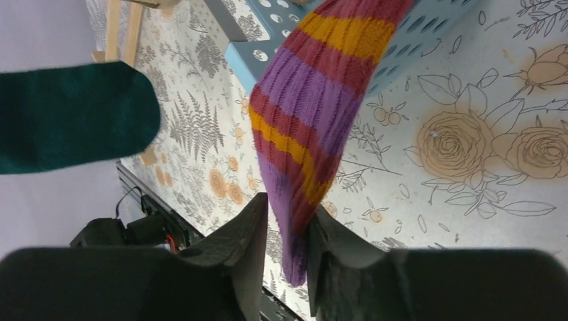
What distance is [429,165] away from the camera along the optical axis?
18.0 cm

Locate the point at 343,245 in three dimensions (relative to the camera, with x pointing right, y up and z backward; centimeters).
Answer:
(1.6, -2.3, -8.1)

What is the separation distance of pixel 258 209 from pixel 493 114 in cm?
13.1

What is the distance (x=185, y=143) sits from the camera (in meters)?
0.426

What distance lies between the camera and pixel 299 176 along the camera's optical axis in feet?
0.356

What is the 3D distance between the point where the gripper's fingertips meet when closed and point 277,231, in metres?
0.176

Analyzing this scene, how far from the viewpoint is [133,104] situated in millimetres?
250

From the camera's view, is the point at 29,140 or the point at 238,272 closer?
the point at 238,272

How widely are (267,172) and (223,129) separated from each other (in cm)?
23.3

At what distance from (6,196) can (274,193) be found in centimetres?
80.3

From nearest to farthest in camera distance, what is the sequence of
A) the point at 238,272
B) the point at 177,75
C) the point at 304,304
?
the point at 238,272
the point at 304,304
the point at 177,75

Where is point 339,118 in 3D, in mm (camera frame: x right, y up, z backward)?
(18, 15, -97)

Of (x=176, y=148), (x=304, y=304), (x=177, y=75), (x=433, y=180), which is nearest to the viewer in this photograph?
(x=433, y=180)

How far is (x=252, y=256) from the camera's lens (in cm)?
9.3

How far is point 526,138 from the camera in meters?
0.142

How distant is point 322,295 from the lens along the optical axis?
78 mm

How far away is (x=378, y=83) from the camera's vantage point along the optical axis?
161 millimetres

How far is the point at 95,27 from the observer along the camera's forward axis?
59.6 centimetres

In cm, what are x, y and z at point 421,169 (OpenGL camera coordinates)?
(8.6, -0.4, -18.4)

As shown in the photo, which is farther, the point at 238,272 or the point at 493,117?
the point at 493,117

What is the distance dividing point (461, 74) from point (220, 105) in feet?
0.804

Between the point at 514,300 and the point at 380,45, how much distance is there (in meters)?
0.078

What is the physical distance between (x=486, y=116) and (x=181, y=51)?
0.340 meters

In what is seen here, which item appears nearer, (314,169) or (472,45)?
(314,169)

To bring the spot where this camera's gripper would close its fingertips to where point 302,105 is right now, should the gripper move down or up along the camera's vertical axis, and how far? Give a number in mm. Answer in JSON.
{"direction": "up", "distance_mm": 40}

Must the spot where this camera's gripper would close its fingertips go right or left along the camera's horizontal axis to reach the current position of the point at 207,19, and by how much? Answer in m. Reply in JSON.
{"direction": "left", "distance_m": 0.044}

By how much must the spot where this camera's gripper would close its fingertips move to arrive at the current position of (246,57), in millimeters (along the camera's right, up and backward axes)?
(-21, 76, -6)
